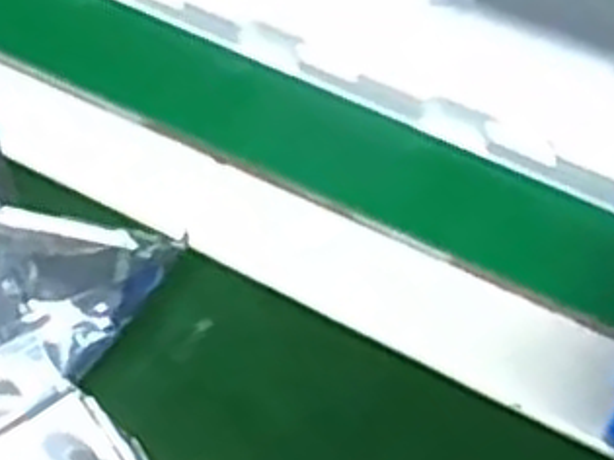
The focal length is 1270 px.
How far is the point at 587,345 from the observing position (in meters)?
0.421

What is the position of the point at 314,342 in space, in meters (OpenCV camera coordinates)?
(0.001, 0.035, 0.404)

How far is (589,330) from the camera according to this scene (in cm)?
42.5

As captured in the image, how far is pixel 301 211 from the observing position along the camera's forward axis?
1.471ft

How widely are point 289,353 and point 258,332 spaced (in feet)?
0.038

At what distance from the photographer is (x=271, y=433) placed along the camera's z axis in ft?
1.249

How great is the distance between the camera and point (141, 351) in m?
0.385

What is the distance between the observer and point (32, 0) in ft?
1.753

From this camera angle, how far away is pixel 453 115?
0.474m

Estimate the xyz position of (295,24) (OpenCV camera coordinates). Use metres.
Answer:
(-0.005, -0.080, 0.505)

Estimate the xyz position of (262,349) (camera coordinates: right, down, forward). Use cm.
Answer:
(-1.4, 3.7, 39.7)

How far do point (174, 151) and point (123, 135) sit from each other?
0.019m

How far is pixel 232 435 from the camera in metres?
0.377

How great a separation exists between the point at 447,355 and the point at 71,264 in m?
0.119

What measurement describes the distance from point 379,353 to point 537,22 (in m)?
0.179

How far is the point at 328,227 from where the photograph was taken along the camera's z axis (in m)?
0.445
